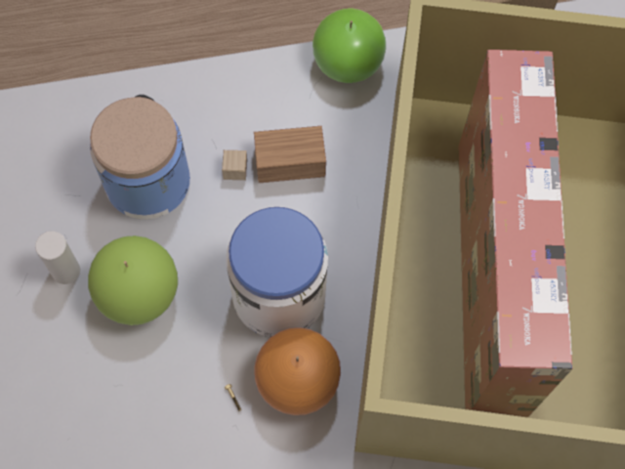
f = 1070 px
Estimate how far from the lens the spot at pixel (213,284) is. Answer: That's 103.0 centimeters.
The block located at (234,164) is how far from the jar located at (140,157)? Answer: I'd say 11.9 centimeters.
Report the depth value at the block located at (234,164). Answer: Its depth is about 105.2 centimeters.
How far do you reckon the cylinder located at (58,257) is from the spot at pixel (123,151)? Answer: approx 11.2 centimeters
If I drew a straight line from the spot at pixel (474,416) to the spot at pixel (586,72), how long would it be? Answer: Estimated: 38.3 centimeters.
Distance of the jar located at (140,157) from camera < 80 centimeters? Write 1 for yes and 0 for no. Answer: 0
